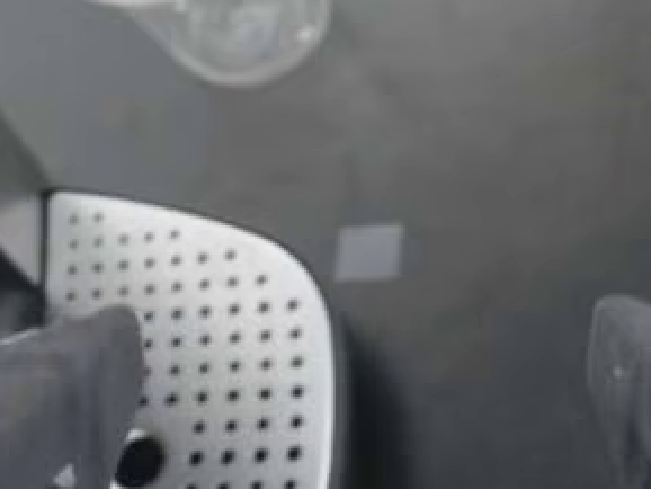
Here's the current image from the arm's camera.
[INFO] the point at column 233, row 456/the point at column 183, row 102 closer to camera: point at column 233, row 456
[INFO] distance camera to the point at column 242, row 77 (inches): 18.9
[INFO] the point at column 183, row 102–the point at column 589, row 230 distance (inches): 6.0
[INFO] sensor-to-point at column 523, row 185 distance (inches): 16.8
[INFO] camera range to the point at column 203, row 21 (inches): 17.8
